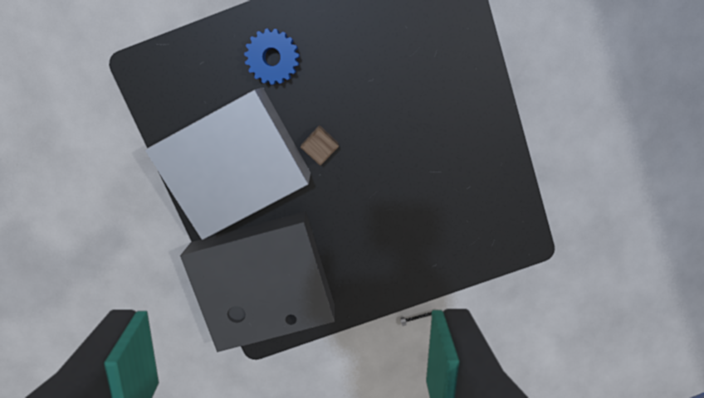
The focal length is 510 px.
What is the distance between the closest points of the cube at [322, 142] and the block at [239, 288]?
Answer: 50 mm.
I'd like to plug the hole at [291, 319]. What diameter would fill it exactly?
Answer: 11 mm.
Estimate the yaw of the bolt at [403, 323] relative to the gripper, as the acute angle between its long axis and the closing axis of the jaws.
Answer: 17 deg.
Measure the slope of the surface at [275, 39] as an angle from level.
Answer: 0 deg.
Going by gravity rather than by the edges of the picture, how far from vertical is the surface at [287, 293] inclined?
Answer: 90 deg.
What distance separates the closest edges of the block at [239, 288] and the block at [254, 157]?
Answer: 12 mm.
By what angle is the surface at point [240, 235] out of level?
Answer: 89 deg.
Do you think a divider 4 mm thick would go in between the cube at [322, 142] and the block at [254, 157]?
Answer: Yes.
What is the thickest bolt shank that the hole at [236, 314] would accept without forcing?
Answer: 17 mm.
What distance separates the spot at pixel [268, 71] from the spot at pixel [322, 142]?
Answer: 74 mm.
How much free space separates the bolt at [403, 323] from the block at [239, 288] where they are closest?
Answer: 67 mm.
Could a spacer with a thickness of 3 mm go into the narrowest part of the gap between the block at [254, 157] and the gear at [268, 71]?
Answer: Yes.
